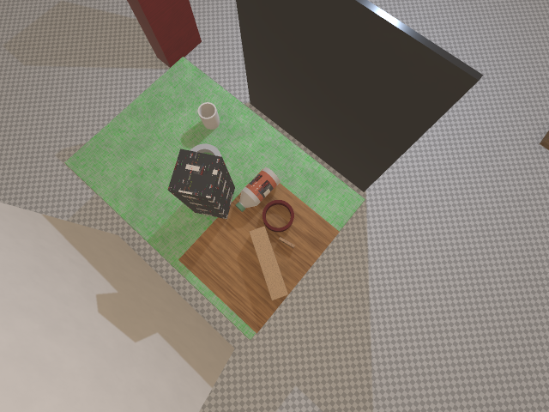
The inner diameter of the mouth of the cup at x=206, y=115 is 4.9 cm.
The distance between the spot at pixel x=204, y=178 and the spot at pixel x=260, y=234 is 24.2 cm.
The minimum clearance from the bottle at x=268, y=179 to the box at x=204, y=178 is 2.0 cm.
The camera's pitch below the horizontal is 76 degrees.
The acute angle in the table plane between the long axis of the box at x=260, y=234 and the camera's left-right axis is 71 degrees.
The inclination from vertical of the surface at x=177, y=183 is 90 degrees.
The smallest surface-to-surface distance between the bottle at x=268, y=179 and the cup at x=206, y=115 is 22.2 cm.
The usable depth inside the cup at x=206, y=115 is 6.4 cm.
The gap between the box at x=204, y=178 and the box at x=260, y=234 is 8.5 cm.
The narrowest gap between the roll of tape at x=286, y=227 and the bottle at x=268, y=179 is 1.8 cm.
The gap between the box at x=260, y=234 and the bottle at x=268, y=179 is 6.5 cm.
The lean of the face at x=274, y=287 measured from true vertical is 90 degrees.
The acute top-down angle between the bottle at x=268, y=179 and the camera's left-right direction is 46 degrees.
